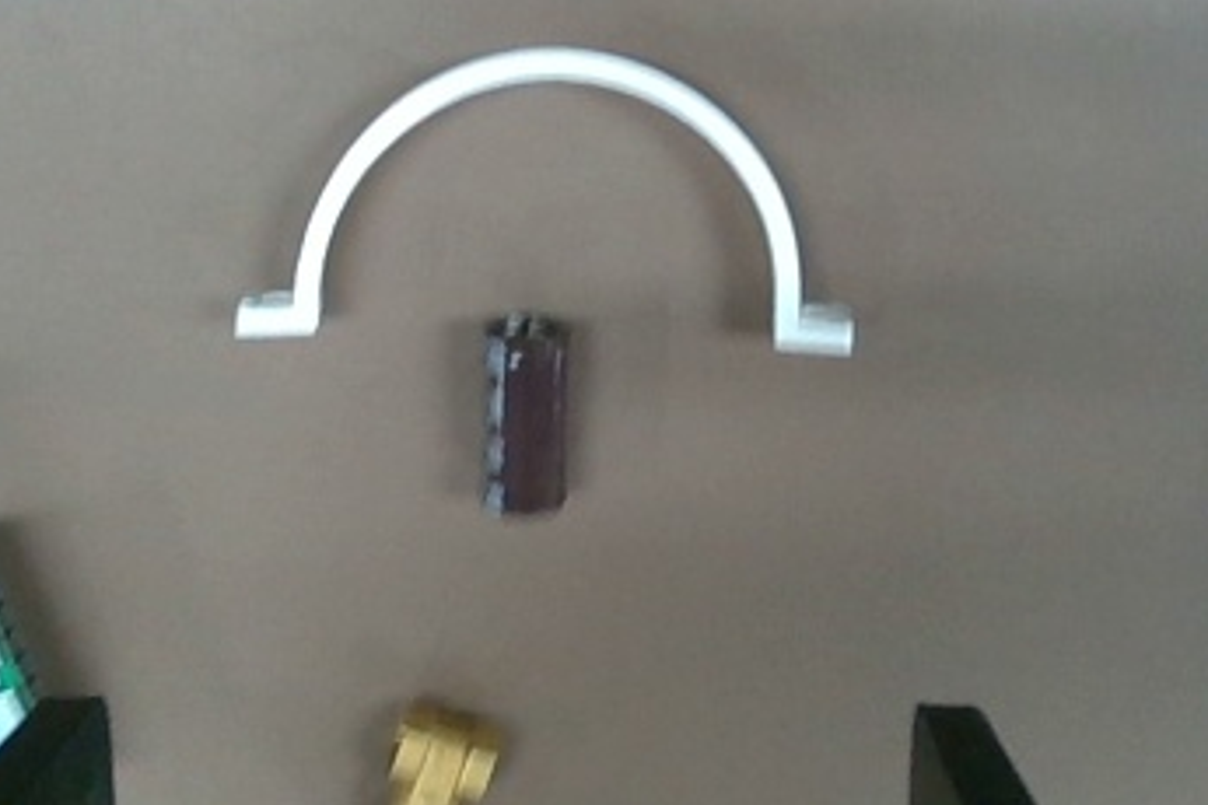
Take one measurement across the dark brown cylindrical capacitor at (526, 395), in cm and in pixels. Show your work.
Actual size ≈ 6.5 cm
Edges: (526, 313), (526, 512)
Size in the image = 512 − 313 = 199 px
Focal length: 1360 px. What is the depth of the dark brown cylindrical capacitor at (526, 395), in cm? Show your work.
Distance = focal length × actual size / size in the image = 1360 × 6.5 / 199 = 44.4 cm
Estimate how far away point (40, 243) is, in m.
0.44
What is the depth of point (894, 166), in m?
0.46
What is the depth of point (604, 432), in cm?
46.9
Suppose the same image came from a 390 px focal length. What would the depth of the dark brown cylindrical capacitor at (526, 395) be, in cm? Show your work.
Distance = focal length × actual size / size in the image = 390 × 6.5 / 199 = 12.7 cm
